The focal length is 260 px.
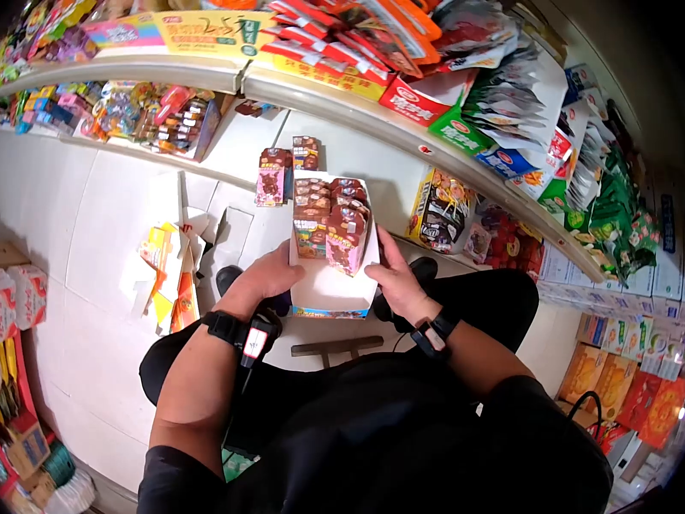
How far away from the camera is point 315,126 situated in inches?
25.75

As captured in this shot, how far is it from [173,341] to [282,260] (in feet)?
0.797

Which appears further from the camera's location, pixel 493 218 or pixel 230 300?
pixel 493 218

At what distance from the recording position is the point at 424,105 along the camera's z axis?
24.8 centimetres

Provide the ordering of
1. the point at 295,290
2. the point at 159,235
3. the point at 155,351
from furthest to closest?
1. the point at 159,235
2. the point at 295,290
3. the point at 155,351

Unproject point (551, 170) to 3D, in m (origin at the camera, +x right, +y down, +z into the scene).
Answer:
(0.312, -0.129, 0.283)

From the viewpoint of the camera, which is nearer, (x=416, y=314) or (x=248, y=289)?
(x=248, y=289)

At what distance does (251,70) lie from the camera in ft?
0.803

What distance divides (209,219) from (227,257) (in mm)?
136

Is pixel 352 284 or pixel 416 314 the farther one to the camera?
pixel 352 284

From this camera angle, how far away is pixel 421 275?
0.858 meters

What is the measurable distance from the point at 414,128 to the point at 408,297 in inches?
9.85

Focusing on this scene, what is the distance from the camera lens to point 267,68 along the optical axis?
244mm

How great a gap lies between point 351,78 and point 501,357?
42.2cm

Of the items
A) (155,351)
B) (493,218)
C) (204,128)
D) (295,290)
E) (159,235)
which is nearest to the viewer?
(155,351)

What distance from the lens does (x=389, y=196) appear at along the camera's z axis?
0.716m

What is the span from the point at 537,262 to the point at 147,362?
1.051 meters

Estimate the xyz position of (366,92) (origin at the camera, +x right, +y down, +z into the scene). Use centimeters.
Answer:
(3.1, -19.3, 26.7)

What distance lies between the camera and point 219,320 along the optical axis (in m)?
0.310

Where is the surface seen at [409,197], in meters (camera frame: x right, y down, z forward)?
(0.193, -0.170, 0.729)

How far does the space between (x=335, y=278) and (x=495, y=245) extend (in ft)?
1.692

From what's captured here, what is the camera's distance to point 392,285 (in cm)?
41.0

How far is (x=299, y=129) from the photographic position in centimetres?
64.8
